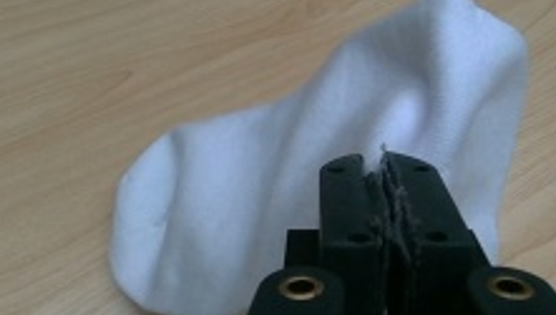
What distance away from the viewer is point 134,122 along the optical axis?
25.0 centimetres

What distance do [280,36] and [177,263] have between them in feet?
0.46

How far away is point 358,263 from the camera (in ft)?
0.26

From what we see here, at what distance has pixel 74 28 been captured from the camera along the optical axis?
0.29 meters

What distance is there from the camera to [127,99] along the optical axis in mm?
258

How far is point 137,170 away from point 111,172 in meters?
0.02

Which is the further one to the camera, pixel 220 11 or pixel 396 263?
pixel 220 11

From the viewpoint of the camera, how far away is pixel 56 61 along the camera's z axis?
273mm

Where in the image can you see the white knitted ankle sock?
(290, 170)

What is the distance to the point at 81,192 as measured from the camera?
22.6cm

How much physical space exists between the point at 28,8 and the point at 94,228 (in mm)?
144

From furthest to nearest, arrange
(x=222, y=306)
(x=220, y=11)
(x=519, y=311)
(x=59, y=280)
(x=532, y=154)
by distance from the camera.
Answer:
(x=220, y=11), (x=532, y=154), (x=59, y=280), (x=222, y=306), (x=519, y=311)

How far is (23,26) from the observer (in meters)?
0.29

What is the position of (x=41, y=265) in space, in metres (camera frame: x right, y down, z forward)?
(-0.087, 0.040, 0.207)

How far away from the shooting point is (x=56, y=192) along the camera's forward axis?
226 millimetres

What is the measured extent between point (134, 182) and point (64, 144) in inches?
1.77

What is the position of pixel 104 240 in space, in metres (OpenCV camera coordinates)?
(-0.066, 0.032, 0.213)

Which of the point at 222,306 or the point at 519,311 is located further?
the point at 222,306
